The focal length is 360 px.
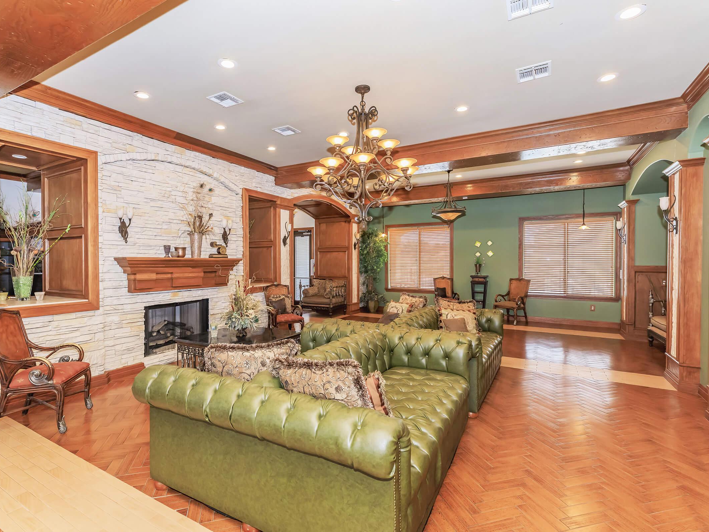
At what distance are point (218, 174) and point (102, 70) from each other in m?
2.37

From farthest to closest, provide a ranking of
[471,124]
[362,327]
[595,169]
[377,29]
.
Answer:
[595,169], [471,124], [362,327], [377,29]

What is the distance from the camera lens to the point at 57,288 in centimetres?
445

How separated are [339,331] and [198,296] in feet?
9.36

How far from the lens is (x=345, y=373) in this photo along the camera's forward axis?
189 cm

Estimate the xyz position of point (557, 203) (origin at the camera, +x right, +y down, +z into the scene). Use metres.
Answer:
(4.57, -1.40, 8.27)

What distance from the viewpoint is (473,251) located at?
9.19 meters

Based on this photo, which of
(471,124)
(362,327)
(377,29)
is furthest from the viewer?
(471,124)

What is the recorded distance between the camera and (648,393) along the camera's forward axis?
159 inches

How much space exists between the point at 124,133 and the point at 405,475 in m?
4.84

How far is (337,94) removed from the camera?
375 cm

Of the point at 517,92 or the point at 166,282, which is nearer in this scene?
the point at 517,92

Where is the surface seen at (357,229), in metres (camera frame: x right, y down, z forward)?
(0.08, -0.97, 9.75)

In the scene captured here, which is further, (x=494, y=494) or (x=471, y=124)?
(x=471, y=124)

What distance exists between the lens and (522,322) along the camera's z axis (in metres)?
8.43

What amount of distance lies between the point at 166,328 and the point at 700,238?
6.55m

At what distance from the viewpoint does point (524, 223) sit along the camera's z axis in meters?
8.65

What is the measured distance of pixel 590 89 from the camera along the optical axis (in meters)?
3.69

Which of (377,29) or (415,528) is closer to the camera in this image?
(415,528)

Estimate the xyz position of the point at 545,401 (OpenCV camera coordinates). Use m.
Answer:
(1.96, 1.39, 3.77)

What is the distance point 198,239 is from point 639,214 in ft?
25.2

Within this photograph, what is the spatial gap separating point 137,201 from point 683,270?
6.49 meters

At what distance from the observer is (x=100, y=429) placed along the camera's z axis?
3.05 meters
